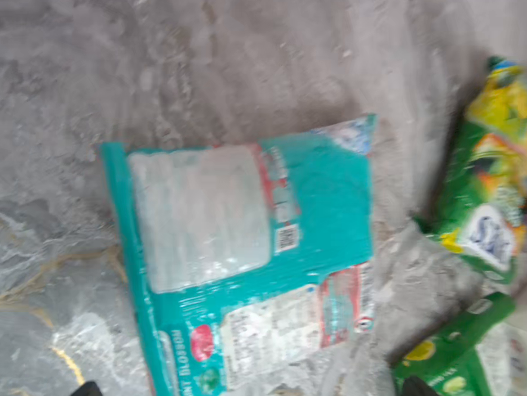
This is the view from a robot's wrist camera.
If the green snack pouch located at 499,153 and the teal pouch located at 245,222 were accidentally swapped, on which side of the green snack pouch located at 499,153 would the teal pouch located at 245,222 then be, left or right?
right
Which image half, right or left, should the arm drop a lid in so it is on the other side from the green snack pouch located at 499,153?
left
